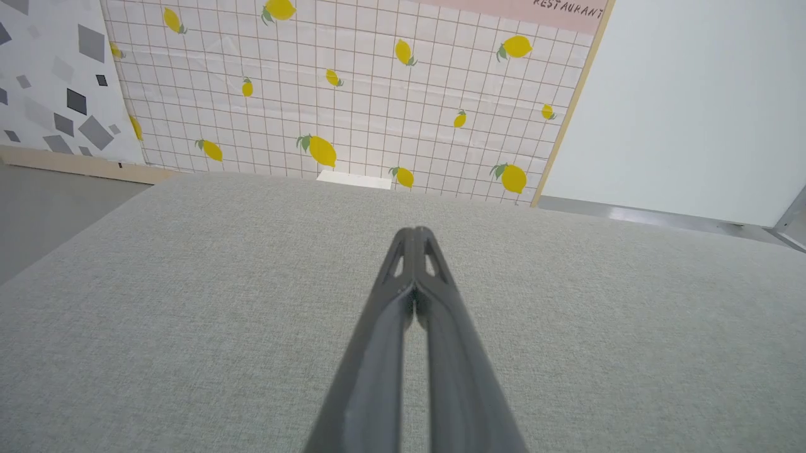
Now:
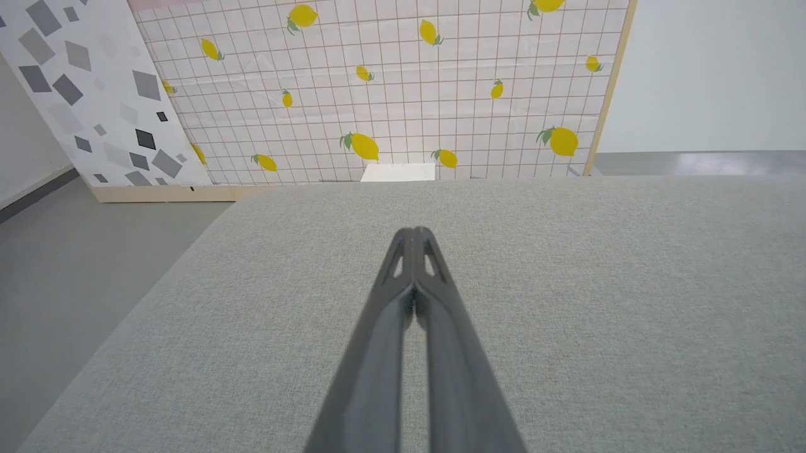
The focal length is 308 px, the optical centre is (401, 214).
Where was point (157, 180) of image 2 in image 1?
[81, 149]
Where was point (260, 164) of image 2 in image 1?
[204, 151]
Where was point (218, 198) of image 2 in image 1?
[147, 180]
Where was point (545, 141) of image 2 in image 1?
[497, 175]
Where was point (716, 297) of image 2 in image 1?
[640, 326]
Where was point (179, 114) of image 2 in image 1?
[122, 81]
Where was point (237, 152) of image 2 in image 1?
[180, 133]
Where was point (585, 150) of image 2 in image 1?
[531, 190]
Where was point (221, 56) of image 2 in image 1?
[184, 30]
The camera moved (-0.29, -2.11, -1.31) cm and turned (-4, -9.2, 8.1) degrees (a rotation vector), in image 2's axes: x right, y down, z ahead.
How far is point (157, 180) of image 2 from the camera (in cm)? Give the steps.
In image 1: (81, 149)
Lens distortion: too large to triangulate
Depth ≈ 111.8 cm
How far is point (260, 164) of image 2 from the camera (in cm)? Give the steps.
In image 1: (204, 151)
Lens distortion: small
Corrected for the turn = (204, 151) rotated by (4, 9.2, -8.1) degrees = (258, 158)
Disparity in y = 158 - 164 = -6 px, too small to triangulate
Depth ≈ 102.8 cm
